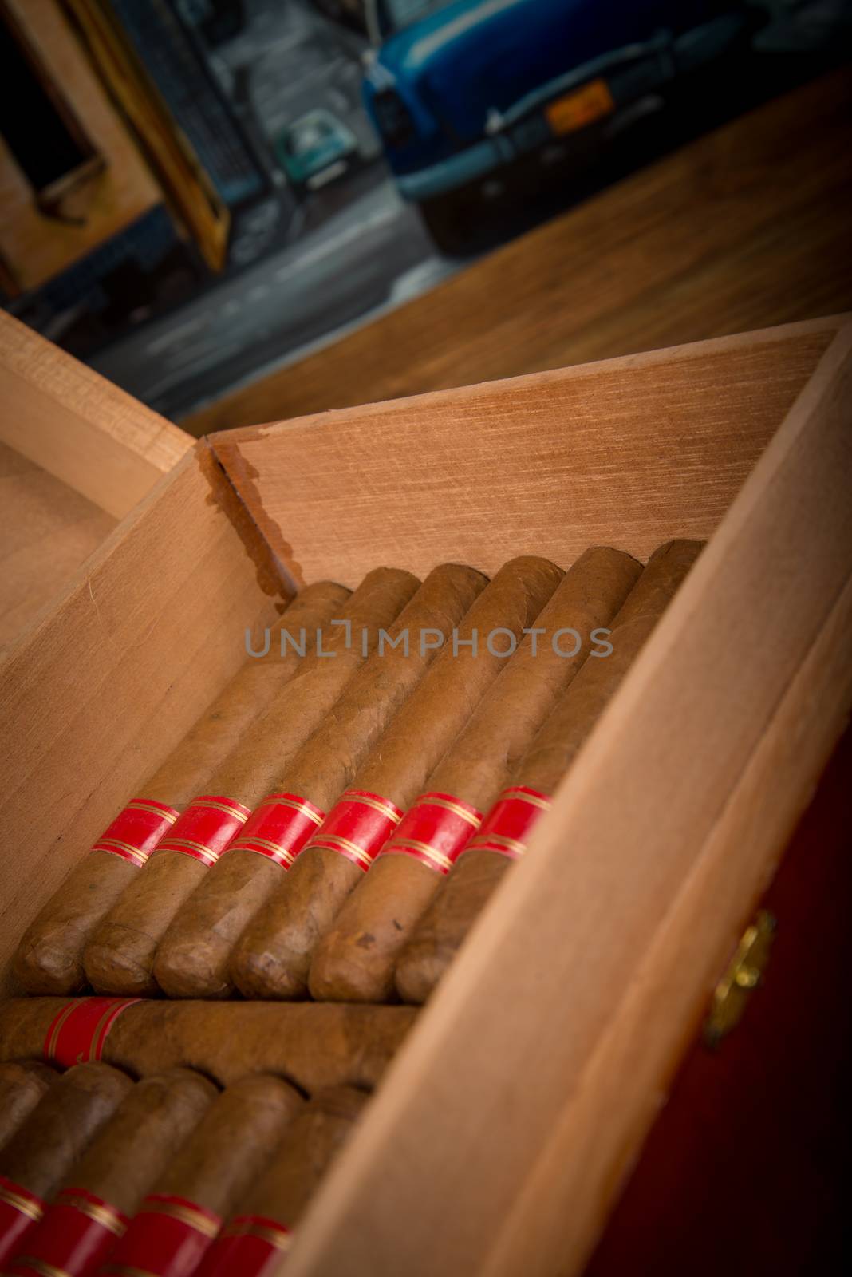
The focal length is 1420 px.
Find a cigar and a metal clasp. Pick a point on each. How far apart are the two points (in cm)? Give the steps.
Cigar: pixel (537, 778), depth ≈ 26.9 cm
Metal clasp: pixel (740, 978), depth ≈ 23.6 cm
Offset in the image plane ≈ 4.3 cm
Depth offset = 26.9 − 23.6 = 3.3 cm
Straight-line distance = √(offset in the image plane² + depth offset²) = √(4.3² + 3.3²) = 5.4 cm
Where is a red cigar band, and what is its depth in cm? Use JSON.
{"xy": [357, 827], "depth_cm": 29.0}
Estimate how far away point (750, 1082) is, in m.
0.23
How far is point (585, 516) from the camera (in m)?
0.32
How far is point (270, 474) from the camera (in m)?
0.36
